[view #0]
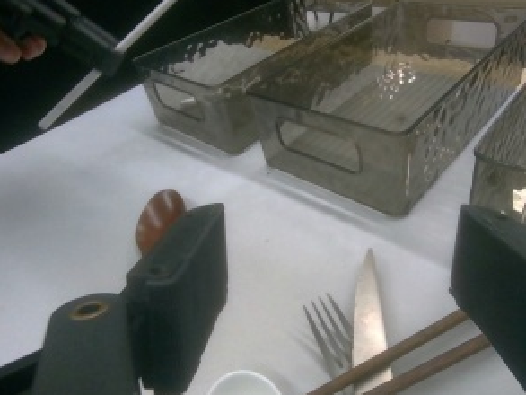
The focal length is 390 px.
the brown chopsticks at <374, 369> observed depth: 7.6 inches.
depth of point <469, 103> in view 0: 11.8 inches.
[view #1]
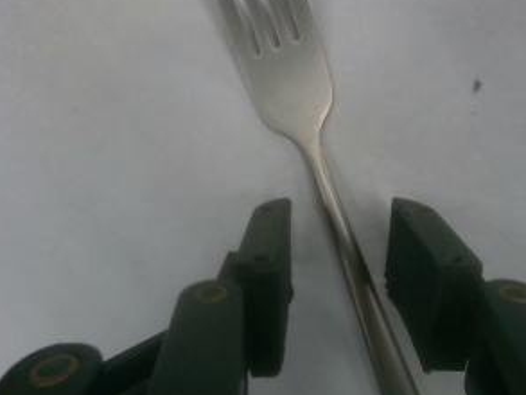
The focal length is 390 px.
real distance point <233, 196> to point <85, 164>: 1.8 inches.
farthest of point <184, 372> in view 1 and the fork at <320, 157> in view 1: The fork at <320, 157> in view 1.
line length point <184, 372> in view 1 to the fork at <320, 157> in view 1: 2.9 inches.
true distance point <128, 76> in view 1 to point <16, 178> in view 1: 1.9 inches.
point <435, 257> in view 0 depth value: 10.0 inches.
